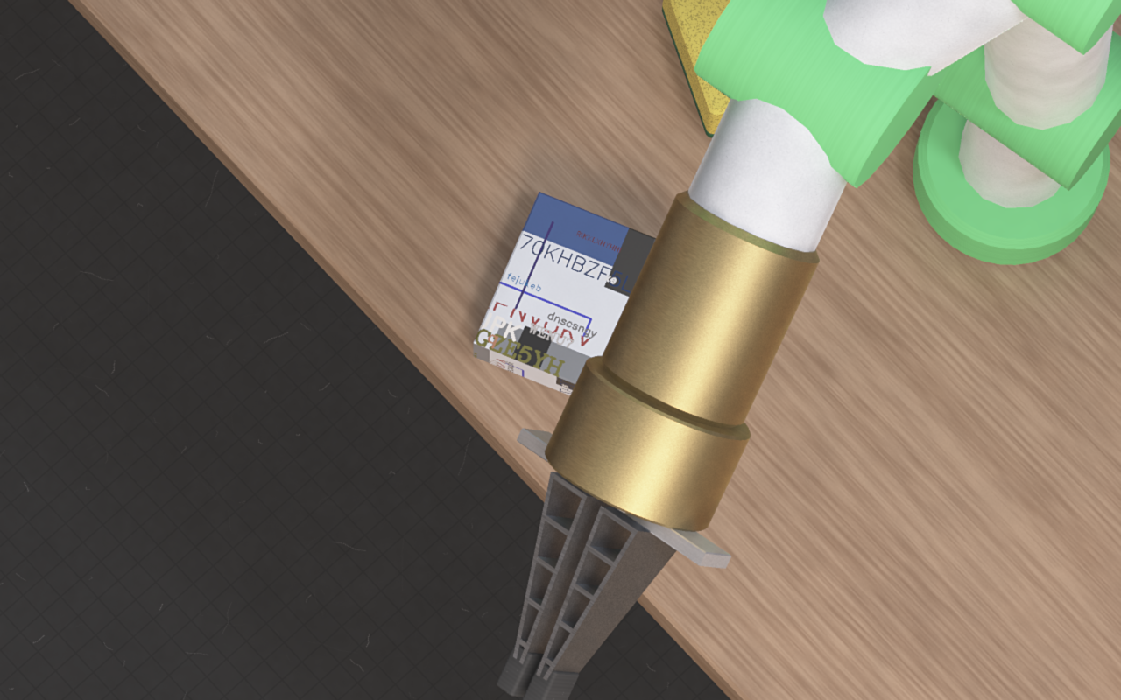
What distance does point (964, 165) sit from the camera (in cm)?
204.3

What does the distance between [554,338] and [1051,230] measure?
0.240 m

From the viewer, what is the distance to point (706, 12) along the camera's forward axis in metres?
2.064

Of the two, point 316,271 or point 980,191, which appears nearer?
point 980,191

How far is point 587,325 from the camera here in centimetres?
203.6

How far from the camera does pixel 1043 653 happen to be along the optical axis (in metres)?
2.027

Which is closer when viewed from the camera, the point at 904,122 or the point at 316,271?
the point at 904,122

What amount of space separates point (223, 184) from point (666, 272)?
1451 millimetres

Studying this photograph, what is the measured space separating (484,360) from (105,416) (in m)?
1.005

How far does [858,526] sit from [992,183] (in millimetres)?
174

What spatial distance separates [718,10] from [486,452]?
991 millimetres

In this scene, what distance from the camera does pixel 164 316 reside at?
3.040 m

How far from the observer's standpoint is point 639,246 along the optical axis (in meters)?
2.047

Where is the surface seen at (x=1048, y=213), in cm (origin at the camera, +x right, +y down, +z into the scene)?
(23.1, -6.5, 204.6)

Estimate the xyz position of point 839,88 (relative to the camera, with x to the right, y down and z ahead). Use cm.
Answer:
(10.4, -9.7, 161.1)

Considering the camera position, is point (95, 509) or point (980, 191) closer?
point (980, 191)

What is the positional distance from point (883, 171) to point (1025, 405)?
0.133m

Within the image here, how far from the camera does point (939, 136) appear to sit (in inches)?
80.89

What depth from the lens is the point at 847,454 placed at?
2050 millimetres

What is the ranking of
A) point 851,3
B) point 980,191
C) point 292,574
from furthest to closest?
point 292,574
point 980,191
point 851,3

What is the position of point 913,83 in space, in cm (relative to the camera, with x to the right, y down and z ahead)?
(13.1, -9.9, 160.7)

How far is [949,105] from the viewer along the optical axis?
1949mm

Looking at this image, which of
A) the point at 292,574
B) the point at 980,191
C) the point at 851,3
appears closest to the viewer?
the point at 851,3
